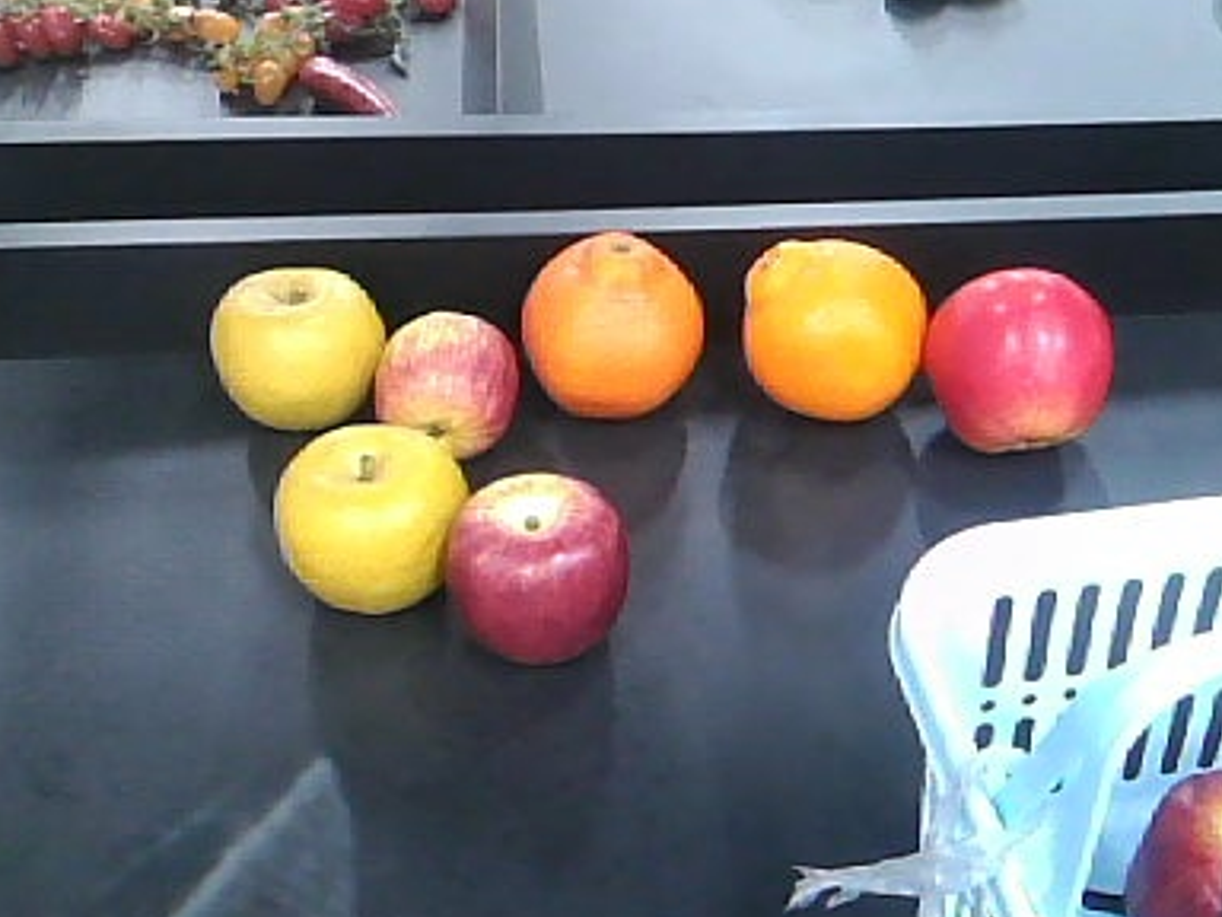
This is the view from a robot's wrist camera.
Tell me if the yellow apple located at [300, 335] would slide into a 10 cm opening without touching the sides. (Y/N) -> Y.
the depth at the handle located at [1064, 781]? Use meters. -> 0.410 m.
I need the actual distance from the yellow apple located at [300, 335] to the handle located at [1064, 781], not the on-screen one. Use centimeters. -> 47.4 cm.
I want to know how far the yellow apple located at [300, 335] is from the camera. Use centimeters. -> 74.4 cm.
